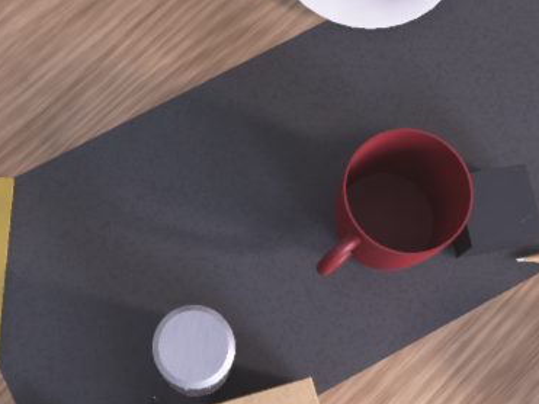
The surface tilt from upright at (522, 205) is 90 degrees.
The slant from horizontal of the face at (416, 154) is 88 degrees.
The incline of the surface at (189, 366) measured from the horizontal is 0 degrees.
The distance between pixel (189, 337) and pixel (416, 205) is 24 centimetres.
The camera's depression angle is 78 degrees.
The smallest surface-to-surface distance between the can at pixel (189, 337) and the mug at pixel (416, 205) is 8 centimetres.
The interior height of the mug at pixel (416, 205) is 11 centimetres.
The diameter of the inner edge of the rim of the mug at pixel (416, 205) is 9 centimetres.
